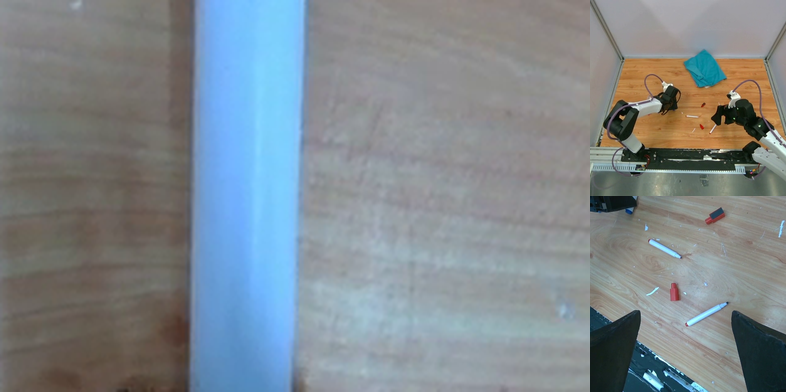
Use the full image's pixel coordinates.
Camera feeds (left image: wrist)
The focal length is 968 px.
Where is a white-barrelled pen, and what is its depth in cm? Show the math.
Location: (248, 151)
Edge pixels: (194, 151), (300, 153)
Size in the image = √((300 − 194)² + (153 − 151)²) = 106 px
Real size ≈ 1.5 cm
Distance = focal length × real size ÷ size in the image = 968 × 1.5 ÷ 106 = 13.7 cm
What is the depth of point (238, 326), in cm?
13.6
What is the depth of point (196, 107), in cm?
13.2
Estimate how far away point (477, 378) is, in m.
0.157
